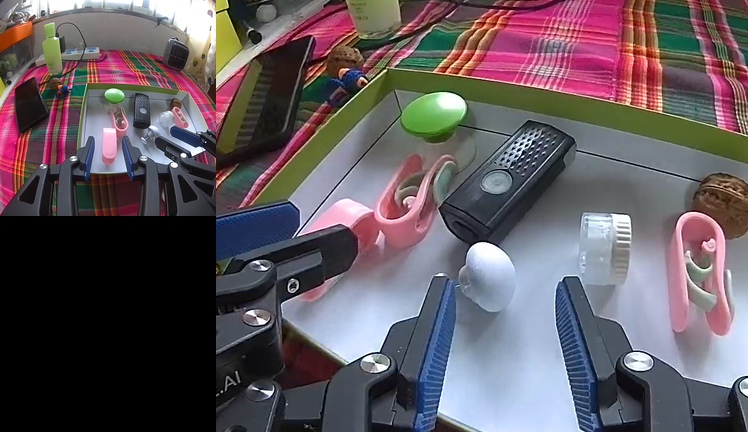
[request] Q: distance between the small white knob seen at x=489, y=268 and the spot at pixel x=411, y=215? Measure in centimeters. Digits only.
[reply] 4.6
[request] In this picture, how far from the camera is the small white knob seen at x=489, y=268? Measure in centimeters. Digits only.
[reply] 13.7
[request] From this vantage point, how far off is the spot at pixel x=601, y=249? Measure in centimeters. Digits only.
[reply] 13.3
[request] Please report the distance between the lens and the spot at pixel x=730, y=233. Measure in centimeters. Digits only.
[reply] 14.3
